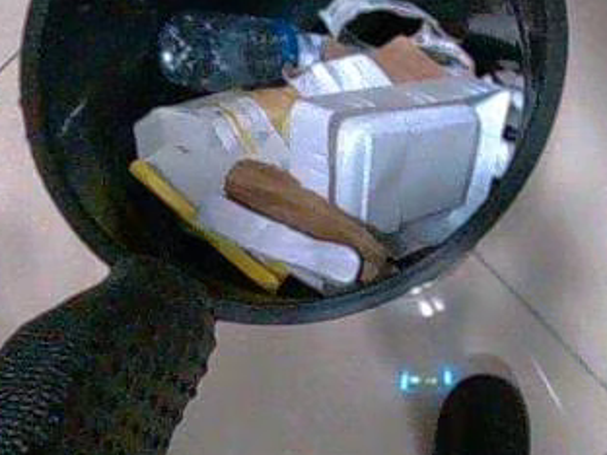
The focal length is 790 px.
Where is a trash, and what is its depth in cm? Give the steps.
Pixel: (214, 51)
Edges: (158, 52), (321, 52)
Size in the image = 321 - 158 = 163 px
True size: about 10.6 cm
Depth = focal length * true size / size in the image = 790 * 10.6 / 163 = 51.4 cm
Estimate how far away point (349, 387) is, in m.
0.600
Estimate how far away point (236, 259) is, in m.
0.440
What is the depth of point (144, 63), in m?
0.491
